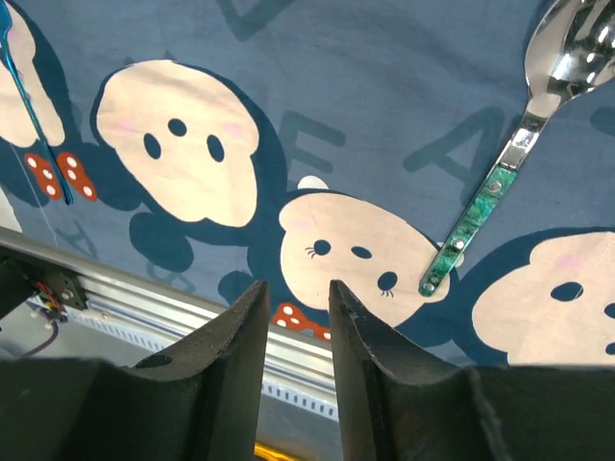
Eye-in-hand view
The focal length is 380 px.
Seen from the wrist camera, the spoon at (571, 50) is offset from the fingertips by 4.7 in to the right.
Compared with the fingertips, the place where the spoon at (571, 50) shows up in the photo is higher.
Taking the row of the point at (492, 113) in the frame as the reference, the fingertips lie below it.
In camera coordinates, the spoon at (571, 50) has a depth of 6.4 in.
